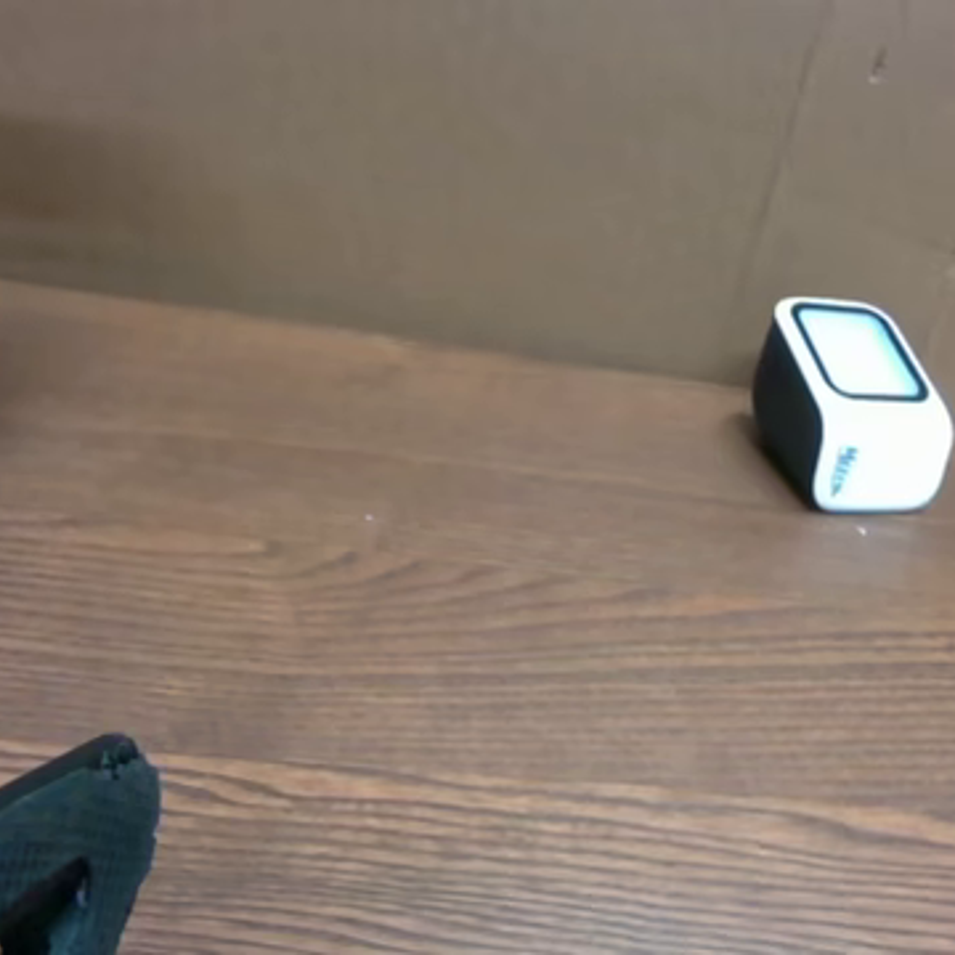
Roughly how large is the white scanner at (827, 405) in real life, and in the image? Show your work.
True span ≈ 11.7 cm
Edges: (752, 405), (945, 405)
Apparent span = 945 - 752 = 193 px
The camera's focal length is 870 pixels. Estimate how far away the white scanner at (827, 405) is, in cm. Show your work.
Distance from the camera = focal length * true span / apparent span = 870 * 11.7 / 193 = 52.7 cm
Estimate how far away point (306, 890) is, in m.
0.252
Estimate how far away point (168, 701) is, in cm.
30.1
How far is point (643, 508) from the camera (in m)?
0.471
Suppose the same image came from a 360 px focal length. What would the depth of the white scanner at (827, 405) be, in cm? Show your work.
Distance from the camera = focal length * true span / apparent span = 360 * 11.7 / 193 = 21.8 cm
